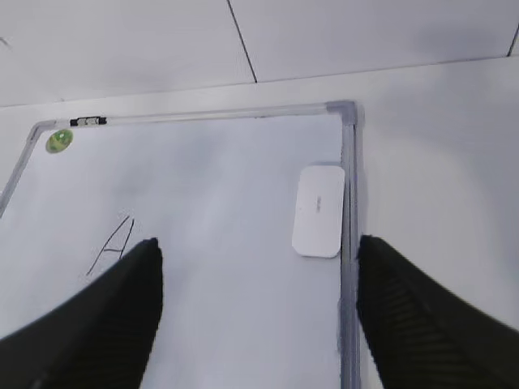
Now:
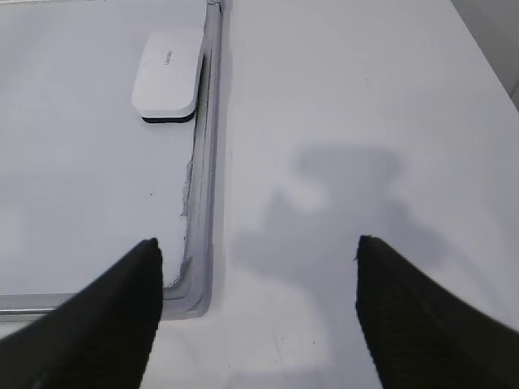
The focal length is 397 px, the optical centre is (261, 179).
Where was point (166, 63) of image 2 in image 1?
[317, 211]
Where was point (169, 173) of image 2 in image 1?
[324, 311]
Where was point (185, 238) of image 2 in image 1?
[340, 374]
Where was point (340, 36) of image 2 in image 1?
[466, 170]
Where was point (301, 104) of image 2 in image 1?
[428, 248]
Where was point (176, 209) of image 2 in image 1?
[331, 344]
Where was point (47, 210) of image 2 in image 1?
[243, 335]
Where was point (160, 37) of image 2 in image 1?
[309, 178]
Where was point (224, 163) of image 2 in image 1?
hidden
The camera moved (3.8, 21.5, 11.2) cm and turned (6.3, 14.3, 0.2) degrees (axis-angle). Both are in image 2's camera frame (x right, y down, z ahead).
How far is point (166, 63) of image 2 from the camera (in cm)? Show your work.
Match in image 1: (317, 211)
Lens distortion: small
Without the rotation = (317, 211) rotated by (-6.3, -14.3, -0.2) degrees = (218, 255)
Shift in y = 255 - 63 = 192 px
Pixels from centre = 255 - 179 = 76 px
Depth = (focal length * move down - pixels from centre * move ahead) / shift = (397 * 21.5 - 76 * 11.2) / 192 = (8535.5 - 851.2) / 192 = 7684.3 / 192 = 40.0 cm
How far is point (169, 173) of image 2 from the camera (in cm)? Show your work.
Match in image 1: (324, 311)
Lens distortion: small
Without the rotation = (324, 311) rotated by (-6.3, -14.3, -0.2) degrees = (225, 360)
Shift in y = 360 - 173 = 187 px
Pixels from centre = 360 - 179 = 181 px
Depth = (focal length * move down - pixels from centre * move ahead) / shift = (397 * 21.5 - 181 * 11.2) / 187 = (8535.5 - 2027.2) / 187 = 6508.3 / 187 = 34.8 cm
